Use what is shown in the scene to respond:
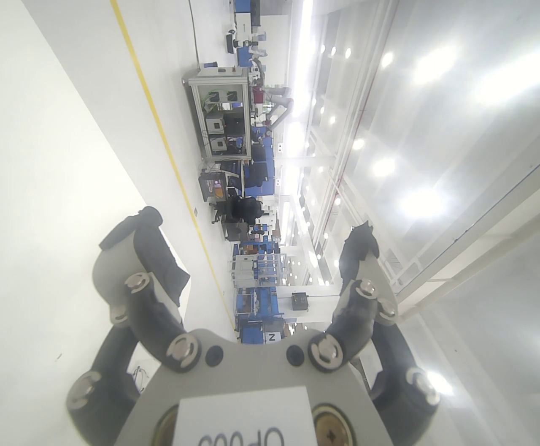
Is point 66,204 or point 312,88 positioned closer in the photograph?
point 66,204

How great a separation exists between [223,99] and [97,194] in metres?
3.213

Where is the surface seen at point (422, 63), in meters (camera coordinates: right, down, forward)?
(2.937, -2.844, 3.382)

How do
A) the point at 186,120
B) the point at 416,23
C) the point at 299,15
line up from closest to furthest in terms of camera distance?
the point at 186,120 < the point at 416,23 < the point at 299,15

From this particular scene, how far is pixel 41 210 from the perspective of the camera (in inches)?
11.43

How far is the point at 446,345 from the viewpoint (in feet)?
12.804

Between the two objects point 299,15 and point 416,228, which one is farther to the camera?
point 299,15

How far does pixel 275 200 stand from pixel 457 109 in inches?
163.30

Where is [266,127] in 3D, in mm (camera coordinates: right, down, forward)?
(148, -1944, 3884)

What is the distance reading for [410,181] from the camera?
149.45 inches

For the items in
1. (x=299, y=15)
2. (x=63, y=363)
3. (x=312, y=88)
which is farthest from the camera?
(x=312, y=88)

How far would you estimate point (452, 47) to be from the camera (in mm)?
2900

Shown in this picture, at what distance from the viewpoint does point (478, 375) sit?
10.918 feet

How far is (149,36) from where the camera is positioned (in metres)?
1.823

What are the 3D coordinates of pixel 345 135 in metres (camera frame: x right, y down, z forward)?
(2.422, -2.433, 5.320)

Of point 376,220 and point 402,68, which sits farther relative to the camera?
point 376,220

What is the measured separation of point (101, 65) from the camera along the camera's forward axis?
1267mm

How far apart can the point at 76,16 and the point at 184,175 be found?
5.223 ft

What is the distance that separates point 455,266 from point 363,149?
3293 mm

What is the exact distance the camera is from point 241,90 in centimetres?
299.2

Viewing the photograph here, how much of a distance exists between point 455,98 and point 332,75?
359.8 centimetres

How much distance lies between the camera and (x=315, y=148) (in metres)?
6.142

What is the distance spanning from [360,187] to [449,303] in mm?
3229
